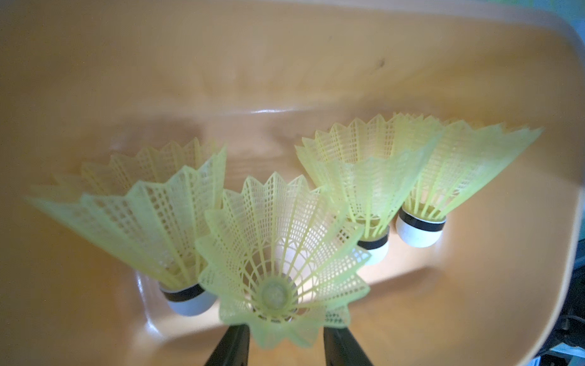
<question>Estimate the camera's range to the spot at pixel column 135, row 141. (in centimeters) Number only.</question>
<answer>9.8</answer>
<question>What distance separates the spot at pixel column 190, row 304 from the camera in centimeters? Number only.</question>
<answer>10.1</answer>
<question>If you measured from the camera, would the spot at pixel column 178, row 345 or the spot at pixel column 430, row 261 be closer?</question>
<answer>spot at pixel column 178, row 345</answer>
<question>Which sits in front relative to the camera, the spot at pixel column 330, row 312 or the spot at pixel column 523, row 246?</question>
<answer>spot at pixel column 330, row 312</answer>
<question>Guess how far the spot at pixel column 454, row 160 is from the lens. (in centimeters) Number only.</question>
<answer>11.9</answer>
